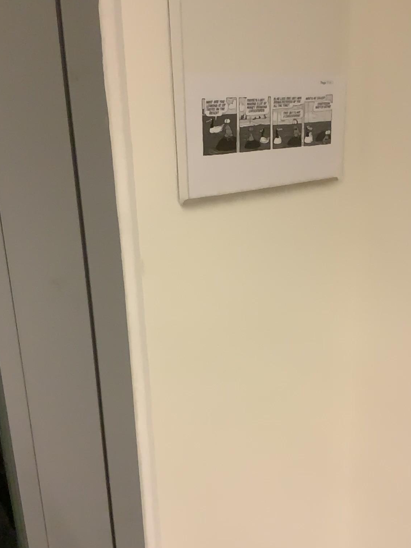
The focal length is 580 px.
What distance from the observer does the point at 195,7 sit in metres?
0.54

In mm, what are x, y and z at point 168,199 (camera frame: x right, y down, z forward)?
(-37, -73, 572)

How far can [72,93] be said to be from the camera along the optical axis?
519 millimetres

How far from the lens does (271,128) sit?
0.62m

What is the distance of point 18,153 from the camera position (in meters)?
0.51

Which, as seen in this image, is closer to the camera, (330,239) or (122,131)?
(122,131)

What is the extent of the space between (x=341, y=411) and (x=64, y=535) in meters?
0.39

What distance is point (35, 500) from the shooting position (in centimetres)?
59

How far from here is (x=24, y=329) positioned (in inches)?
21.7

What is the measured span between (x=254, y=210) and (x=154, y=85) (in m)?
0.18

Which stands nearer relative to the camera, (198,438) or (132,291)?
(132,291)

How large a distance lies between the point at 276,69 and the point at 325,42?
0.25 feet

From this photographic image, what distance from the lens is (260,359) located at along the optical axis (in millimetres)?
692

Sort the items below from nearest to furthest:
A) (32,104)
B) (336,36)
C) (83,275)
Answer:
(32,104) < (83,275) < (336,36)

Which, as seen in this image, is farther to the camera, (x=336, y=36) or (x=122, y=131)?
(x=336, y=36)

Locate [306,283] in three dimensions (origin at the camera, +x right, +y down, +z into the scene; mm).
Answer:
(122, 12, 704)

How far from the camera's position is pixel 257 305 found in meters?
0.67

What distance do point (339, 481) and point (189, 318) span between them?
0.38 meters

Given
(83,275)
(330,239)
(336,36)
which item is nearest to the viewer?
(83,275)

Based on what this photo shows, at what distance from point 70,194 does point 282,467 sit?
0.45m

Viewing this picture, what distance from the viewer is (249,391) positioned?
0.70 meters

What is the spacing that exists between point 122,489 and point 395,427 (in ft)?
1.14

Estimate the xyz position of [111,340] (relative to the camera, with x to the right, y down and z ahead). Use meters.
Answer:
(-0.10, 0.07, 0.60)
